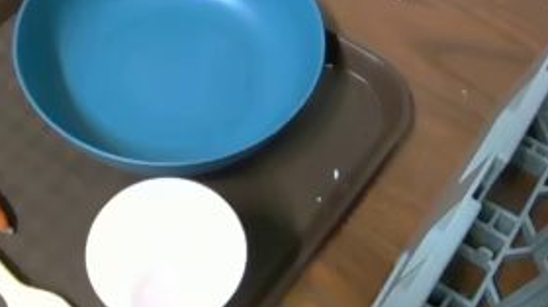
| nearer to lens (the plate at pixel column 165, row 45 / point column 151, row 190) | point column 151, row 190 |
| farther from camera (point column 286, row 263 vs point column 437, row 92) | point column 437, row 92 |
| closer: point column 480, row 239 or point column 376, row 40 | point column 480, row 239 |
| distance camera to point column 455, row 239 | 30.6 cm |
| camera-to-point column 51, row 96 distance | 41.0 cm |
